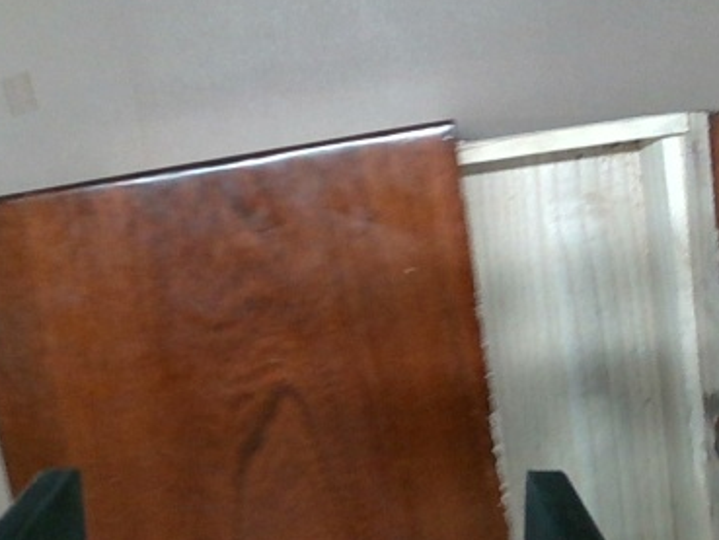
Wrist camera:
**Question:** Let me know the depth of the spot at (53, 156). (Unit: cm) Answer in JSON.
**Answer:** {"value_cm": 57.2}

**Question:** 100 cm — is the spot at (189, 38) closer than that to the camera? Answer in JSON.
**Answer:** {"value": true}

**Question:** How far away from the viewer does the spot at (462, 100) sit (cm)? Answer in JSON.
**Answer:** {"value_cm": 54.3}

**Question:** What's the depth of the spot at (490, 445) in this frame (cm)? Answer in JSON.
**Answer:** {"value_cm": 37.4}

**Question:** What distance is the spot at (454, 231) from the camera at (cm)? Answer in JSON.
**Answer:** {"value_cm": 35.5}

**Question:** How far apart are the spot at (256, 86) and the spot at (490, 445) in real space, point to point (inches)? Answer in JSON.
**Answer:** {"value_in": 12.4}

